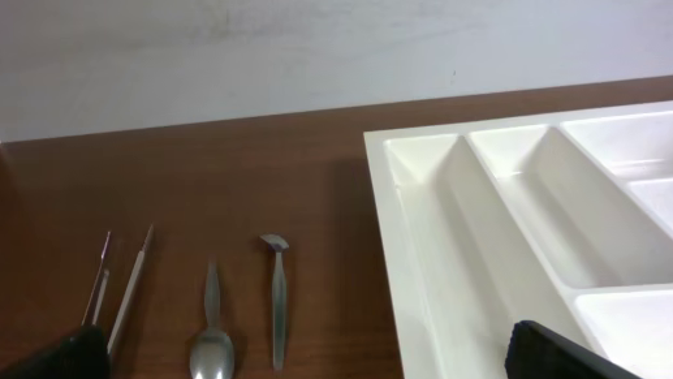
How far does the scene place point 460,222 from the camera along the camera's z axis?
0.380 m

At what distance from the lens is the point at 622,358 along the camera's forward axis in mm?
252

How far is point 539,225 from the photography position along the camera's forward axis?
0.366 m

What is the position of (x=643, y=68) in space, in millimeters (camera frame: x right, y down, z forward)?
(412, -163, 591)

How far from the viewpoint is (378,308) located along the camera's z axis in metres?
0.303

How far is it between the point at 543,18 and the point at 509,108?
0.123 meters

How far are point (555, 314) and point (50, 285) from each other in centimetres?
38.9

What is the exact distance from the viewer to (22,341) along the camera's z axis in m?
0.300

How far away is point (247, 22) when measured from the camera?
556 millimetres

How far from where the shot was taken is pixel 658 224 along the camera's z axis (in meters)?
0.281

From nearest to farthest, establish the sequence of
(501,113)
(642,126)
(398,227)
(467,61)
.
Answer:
1. (398,227)
2. (642,126)
3. (501,113)
4. (467,61)

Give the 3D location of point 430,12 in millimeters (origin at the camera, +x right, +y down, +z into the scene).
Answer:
(120, -227, 553)

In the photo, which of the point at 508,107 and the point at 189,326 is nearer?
the point at 189,326

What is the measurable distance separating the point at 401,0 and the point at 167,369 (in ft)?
1.613

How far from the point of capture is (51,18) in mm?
546

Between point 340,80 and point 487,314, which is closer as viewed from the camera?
point 487,314

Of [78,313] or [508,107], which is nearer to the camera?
[78,313]

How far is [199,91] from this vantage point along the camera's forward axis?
601 millimetres

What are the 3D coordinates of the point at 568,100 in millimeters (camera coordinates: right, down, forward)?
(296, -113, 558)

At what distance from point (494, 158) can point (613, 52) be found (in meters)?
0.305

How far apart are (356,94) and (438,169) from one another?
0.759 ft

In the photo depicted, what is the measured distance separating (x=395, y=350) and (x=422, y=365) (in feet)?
0.221

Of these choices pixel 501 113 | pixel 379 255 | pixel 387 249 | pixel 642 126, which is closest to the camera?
pixel 387 249
